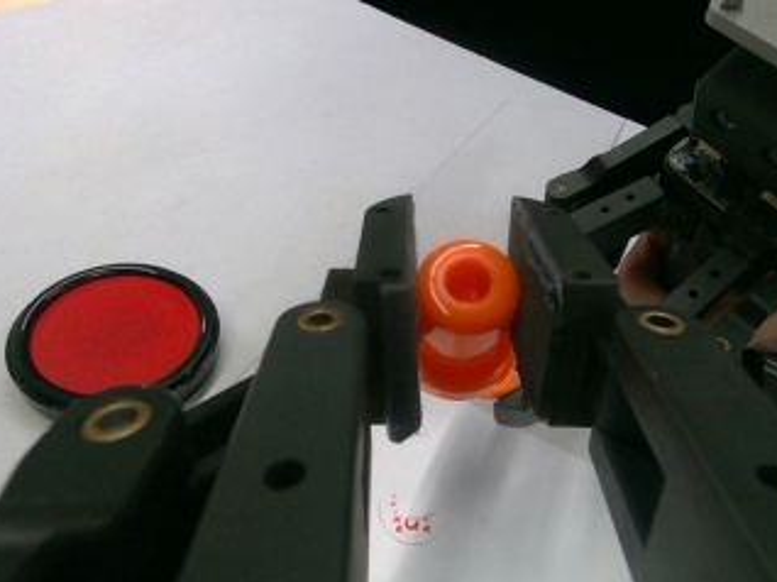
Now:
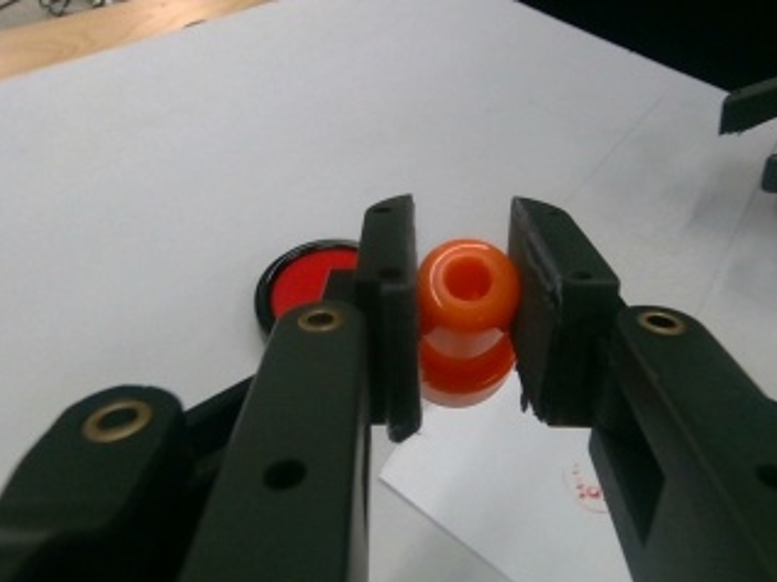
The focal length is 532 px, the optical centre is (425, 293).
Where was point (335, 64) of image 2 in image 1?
[153, 66]
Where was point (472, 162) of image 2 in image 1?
[303, 170]
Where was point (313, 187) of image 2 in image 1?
[110, 203]
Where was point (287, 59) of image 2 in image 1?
[92, 60]
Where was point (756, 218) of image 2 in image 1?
hidden
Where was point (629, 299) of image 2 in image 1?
hidden
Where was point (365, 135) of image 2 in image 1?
[180, 144]
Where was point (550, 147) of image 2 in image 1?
[390, 152]
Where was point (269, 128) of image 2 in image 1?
[61, 138]
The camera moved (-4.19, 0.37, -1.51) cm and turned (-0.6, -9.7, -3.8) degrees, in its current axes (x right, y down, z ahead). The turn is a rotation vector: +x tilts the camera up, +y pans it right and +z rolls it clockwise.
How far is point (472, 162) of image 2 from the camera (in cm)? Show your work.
Match in image 1: (303, 170)
Lens distortion: small
Corrected for the turn = (303, 170) rotated by (0.6, 9.7, 3.8) degrees = (403, 162)
Shift in x = 403 - 472 = -69 px
Pixels from centre = 403 - 425 = -22 px
Depth = (focal length * move right - pixels from centre * move ahead) / shift = (532 * (-4.19) - (-22) * (-1.51)) / (-69) = (-2229.08 - 33.22) / (-69) = -2262.3 / (-69) = 32.8 cm
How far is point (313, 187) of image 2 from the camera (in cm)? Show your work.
Match in image 1: (110, 203)
Lens distortion: small
Corrected for the turn = (110, 203) rotated by (0.6, 9.7, 3.8) degrees = (227, 188)
Shift in x = 227 - 313 = -86 px
Pixels from centre = 227 - 425 = -198 px
Depth = (focal length * move right - pixels from centre * move ahead) / shift = (532 * (-4.19) - (-198) * (-1.51)) / (-86) = (-2229.08 - 298.98) / (-86) = -2528.06 / (-86) = 29.4 cm
